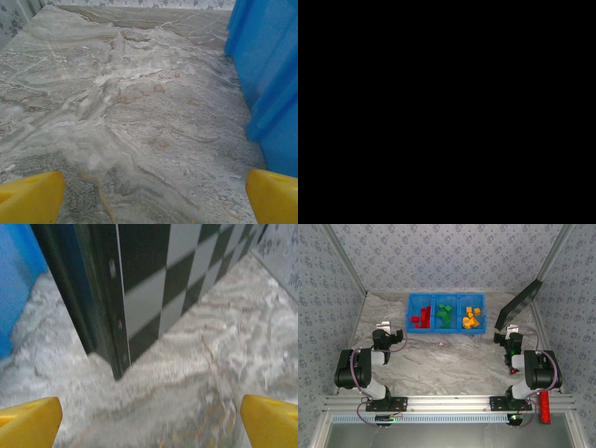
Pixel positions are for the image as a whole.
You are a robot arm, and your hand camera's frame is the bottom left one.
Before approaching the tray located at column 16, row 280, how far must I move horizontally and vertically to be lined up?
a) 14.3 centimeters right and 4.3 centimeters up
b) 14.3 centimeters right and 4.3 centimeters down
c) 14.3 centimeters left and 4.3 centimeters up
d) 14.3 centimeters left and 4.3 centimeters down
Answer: c
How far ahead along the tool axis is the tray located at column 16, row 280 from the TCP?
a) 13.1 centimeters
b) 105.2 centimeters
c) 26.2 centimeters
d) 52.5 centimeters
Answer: a
